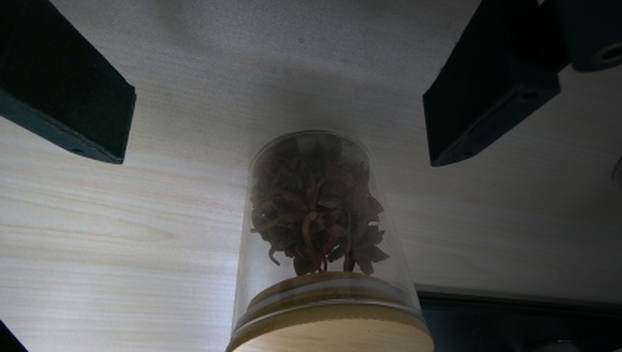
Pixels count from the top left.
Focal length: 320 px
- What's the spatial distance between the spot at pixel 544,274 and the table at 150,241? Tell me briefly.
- Around 29.5 cm.
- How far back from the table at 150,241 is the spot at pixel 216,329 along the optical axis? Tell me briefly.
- 9.4 cm.
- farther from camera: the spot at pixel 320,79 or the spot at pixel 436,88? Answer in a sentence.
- My answer is the spot at pixel 320,79.
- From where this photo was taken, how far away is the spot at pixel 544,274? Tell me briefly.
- Approximately 25.5 cm.
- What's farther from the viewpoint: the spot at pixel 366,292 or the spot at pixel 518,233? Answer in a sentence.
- The spot at pixel 518,233 is further away.
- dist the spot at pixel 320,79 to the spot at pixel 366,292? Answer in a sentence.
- My estimate is 8.3 cm.
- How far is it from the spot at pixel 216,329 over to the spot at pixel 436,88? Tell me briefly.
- Close to 28.4 cm.
